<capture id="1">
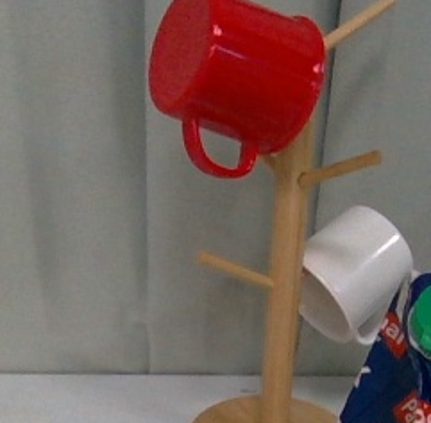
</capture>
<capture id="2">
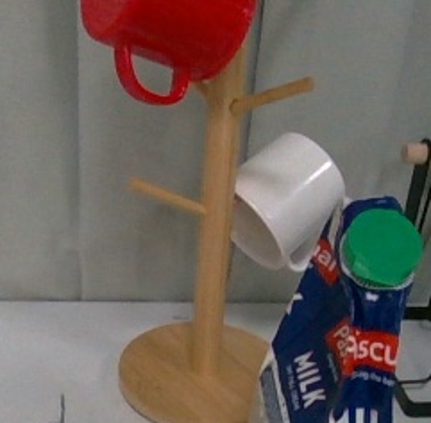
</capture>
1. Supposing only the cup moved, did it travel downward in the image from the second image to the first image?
yes
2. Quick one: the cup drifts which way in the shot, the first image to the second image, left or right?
left
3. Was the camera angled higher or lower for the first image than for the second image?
higher
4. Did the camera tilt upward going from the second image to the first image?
yes
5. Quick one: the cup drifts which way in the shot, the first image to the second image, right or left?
left
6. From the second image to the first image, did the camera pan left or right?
left
